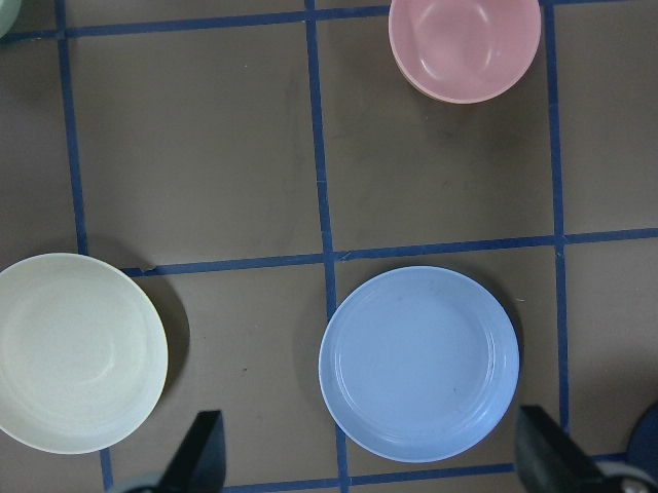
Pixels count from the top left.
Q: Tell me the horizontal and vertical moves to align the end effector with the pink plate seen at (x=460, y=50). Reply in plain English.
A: 11.3cm to the right and 21.4cm up should do it.
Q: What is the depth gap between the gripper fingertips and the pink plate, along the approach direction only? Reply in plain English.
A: 33.4cm.
